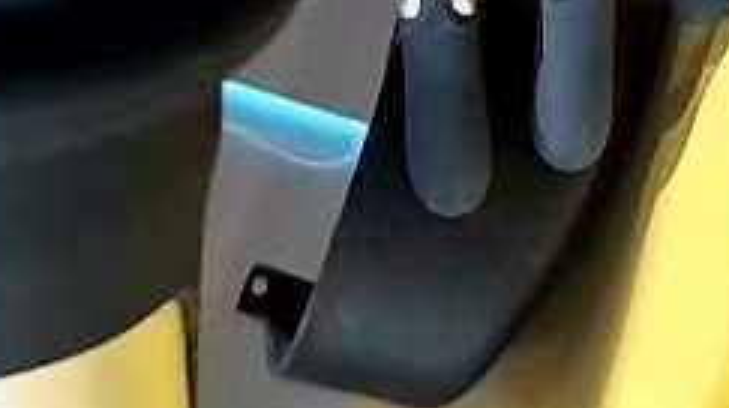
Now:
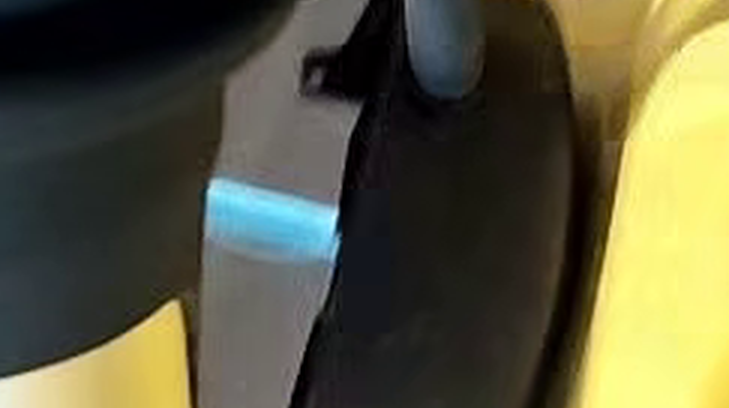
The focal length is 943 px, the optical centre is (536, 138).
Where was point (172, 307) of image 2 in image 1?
on the gripper
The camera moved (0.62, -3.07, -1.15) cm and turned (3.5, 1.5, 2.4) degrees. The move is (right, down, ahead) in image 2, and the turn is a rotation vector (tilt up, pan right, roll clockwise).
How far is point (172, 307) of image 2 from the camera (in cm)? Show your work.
Same point in image 1: it moves with the camera, so can't triangulate
Depth ≈ 8.3 cm
